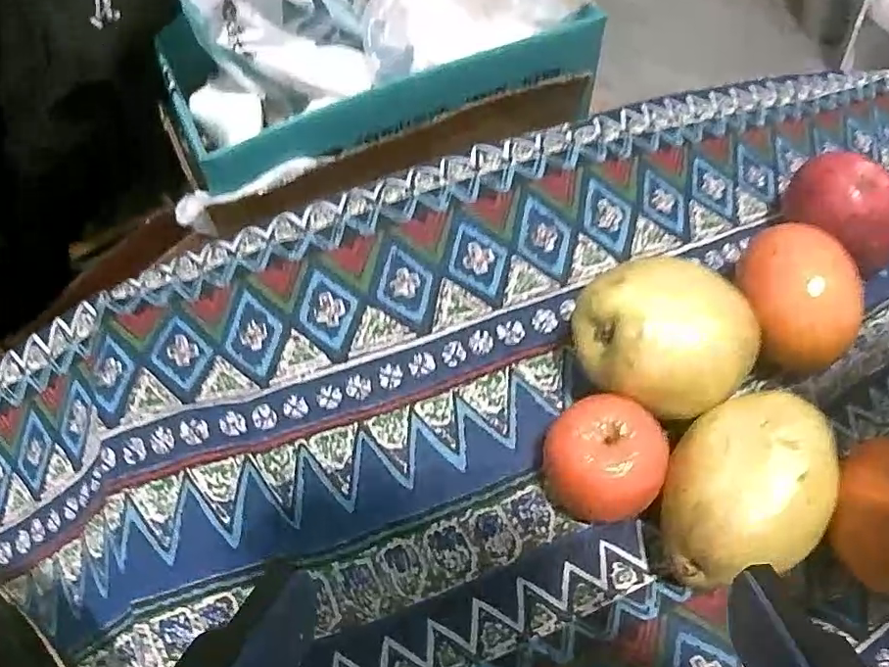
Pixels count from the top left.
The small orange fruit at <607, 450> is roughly 4cm across.
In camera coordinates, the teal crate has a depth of 38cm.
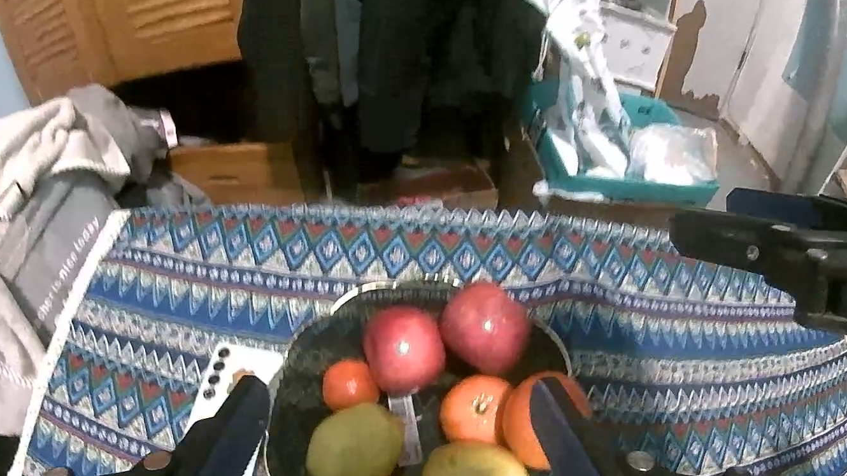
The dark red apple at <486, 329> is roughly 7cm across.
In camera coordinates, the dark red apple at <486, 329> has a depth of 27cm.
